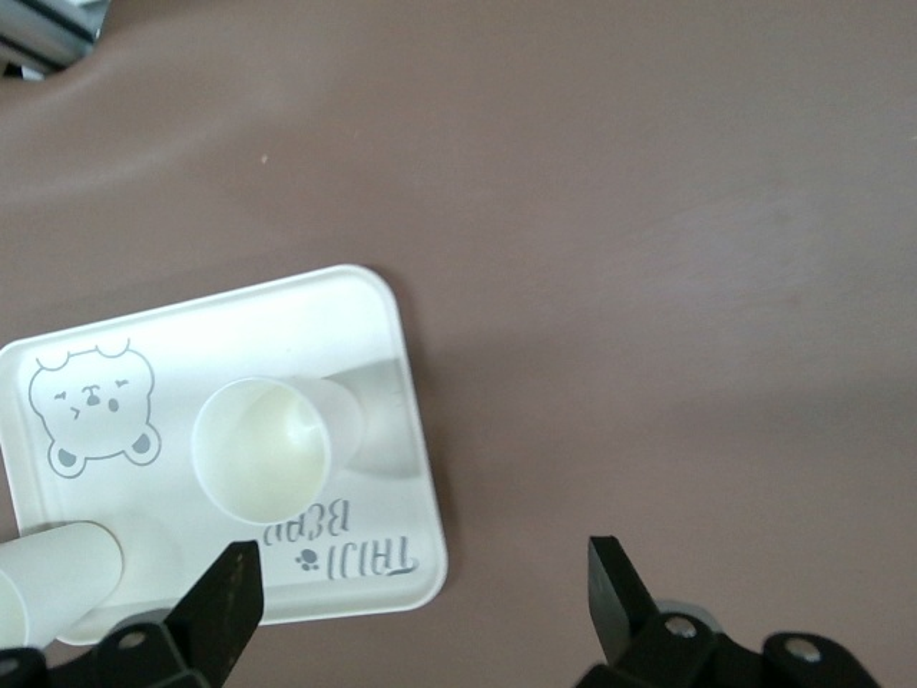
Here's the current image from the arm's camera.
What's the distance to the cup at (x=59, y=572) from the camera position, in centimetres? Answer: ~35.4 centimetres
Euclidean distance, fingertips → the tray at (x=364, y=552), in centimetres? Answer: ~21.8 centimetres
How far must I translate sideways so my jaws align with the cup at (x=59, y=572), in centimetres? Answer: left 24.7 centimetres
